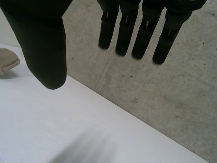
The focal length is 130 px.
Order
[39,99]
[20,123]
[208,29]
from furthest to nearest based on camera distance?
[208,29] > [39,99] > [20,123]

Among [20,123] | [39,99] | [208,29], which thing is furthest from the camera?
[208,29]

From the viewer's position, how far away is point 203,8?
57.5cm

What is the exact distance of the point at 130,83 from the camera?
0.68 metres

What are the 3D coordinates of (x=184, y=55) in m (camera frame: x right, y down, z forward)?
(0.352, -0.113, 0.605)

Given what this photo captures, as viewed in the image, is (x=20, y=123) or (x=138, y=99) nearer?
(x=20, y=123)

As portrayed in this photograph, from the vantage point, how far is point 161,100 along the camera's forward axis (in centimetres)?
63.8

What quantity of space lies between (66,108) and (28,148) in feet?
0.60

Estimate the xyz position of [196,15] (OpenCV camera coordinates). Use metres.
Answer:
(0.394, -0.289, 0.586)

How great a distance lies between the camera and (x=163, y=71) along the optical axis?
0.63 metres

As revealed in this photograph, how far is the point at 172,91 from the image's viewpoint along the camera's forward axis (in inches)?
24.52

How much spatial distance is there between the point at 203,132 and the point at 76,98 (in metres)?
0.58

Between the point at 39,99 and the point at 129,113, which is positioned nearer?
the point at 39,99

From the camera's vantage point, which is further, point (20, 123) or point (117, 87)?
point (117, 87)

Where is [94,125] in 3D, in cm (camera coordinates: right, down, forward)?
(-4.1, 13.8, 41.1)

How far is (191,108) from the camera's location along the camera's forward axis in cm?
60.3

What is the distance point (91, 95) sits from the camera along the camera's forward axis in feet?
2.08

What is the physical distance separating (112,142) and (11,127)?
0.826 feet

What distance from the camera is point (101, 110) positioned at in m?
0.53

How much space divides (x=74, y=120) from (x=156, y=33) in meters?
0.54

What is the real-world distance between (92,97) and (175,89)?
15.24 inches

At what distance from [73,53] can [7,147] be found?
0.60 metres

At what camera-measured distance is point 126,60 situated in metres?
0.68
